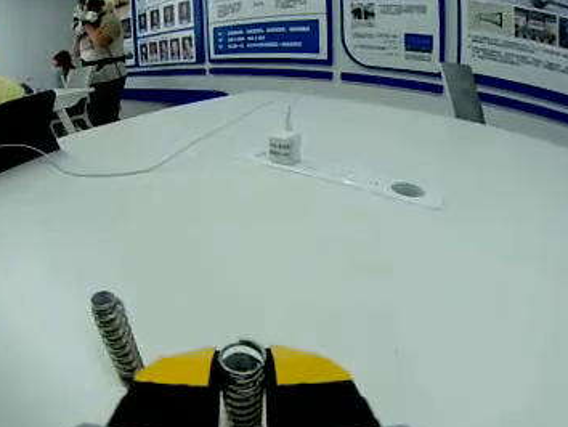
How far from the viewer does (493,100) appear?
1622mm

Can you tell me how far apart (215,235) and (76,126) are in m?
2.171

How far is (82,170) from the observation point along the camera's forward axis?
43.2cm

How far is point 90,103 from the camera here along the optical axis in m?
1.970

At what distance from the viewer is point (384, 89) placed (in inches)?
78.96

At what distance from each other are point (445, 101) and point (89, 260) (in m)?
2.069

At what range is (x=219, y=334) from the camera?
188 millimetres

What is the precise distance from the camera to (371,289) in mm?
227

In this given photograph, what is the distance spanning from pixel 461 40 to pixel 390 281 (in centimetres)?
194.6

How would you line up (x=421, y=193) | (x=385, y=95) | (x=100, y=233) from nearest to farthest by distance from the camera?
1. (x=100, y=233)
2. (x=421, y=193)
3. (x=385, y=95)

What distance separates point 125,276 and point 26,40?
188.61 inches

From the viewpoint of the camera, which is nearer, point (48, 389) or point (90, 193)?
point (48, 389)

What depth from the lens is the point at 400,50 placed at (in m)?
1.822

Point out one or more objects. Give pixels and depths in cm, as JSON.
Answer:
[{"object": "laptop", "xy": [2, 134], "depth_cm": 42.0}]

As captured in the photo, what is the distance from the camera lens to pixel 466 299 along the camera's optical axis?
212mm

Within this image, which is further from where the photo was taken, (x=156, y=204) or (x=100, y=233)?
(x=156, y=204)

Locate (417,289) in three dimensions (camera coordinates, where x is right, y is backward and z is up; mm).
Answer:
(97, -225, -55)

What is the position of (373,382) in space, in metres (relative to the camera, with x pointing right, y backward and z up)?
(0.049, -0.158, -0.089)
